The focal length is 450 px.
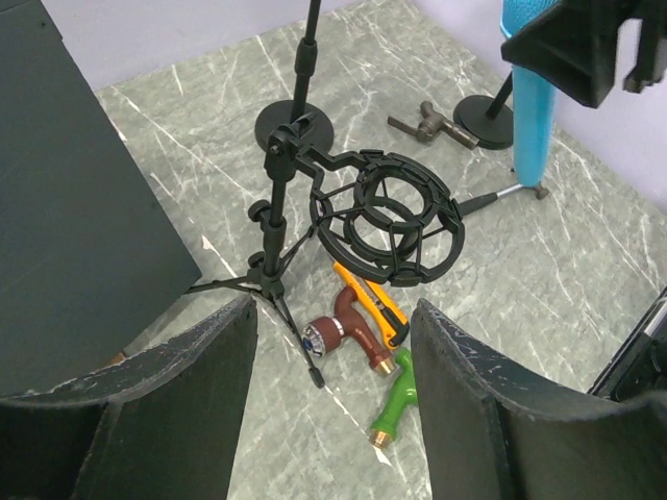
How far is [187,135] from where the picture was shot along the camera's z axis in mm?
607

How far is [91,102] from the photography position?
341mm

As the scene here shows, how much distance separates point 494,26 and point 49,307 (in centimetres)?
80.8

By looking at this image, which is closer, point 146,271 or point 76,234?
point 76,234

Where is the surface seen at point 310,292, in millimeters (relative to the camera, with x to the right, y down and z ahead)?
(-27, 49, 523)

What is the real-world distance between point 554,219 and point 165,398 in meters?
0.67

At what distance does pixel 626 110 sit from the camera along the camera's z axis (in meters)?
0.70

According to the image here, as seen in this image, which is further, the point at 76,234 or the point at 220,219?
the point at 220,219

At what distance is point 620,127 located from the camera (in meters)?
0.72

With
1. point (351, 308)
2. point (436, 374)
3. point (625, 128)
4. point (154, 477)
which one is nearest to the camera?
point (154, 477)

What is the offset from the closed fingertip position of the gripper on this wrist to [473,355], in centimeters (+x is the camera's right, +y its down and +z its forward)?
(2.9, 0.4, -5.5)

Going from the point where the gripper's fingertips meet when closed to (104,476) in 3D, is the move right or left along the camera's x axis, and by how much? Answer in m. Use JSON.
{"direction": "left", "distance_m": 0.030}

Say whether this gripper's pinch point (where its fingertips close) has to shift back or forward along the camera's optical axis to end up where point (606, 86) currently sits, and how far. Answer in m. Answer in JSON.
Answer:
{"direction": "forward", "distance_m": 0.101}

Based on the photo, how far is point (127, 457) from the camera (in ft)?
0.21

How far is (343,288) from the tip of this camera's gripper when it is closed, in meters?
0.39

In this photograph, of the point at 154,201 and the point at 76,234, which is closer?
the point at 76,234

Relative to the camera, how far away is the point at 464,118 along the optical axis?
2.292ft

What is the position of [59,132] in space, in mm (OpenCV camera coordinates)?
(-198, -85, 332)

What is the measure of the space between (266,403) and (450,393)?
39.6 centimetres

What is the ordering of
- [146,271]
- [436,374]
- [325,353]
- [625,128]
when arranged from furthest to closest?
[625,128] > [325,353] > [146,271] > [436,374]

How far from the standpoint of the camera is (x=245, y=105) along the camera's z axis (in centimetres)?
65.2

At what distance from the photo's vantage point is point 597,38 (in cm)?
22.1

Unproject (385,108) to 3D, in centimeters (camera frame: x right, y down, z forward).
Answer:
(8.1, -22.0, 69.9)

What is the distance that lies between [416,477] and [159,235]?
0.34 m

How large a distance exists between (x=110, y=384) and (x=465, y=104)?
0.73 m

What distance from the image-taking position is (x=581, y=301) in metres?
0.58

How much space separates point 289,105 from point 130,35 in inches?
8.75
